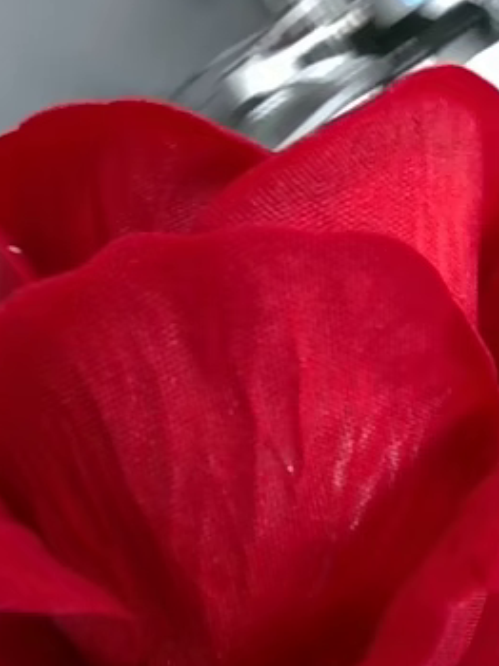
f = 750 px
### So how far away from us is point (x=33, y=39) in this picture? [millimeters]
Around 2762 millimeters.

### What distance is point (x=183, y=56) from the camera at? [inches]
Around 152.9 inches.

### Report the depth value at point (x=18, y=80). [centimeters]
Around 250.5 centimeters.

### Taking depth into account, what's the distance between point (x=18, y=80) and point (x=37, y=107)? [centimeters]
Around 11.4 centimeters.

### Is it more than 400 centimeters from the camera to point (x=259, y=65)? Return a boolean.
False

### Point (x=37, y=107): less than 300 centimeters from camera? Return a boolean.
True

